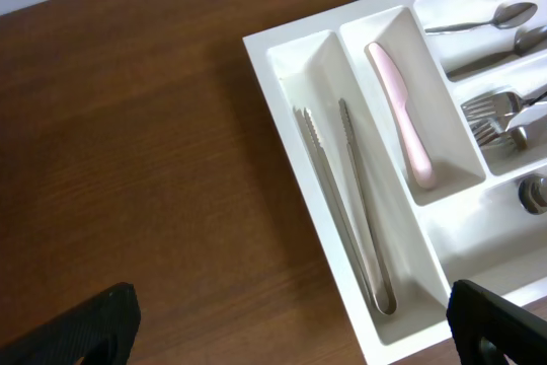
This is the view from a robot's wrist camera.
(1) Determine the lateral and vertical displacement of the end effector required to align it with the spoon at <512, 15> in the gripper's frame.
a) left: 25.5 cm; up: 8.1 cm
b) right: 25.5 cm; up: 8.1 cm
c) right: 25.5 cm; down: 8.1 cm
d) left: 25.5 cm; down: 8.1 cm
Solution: b)
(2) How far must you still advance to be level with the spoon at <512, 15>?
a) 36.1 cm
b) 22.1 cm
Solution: a)
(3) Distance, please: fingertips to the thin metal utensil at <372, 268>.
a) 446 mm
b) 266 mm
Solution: b)
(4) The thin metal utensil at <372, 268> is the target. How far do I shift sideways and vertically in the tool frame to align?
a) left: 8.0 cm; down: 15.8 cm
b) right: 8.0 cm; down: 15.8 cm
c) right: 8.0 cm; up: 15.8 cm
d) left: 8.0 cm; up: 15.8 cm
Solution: b)
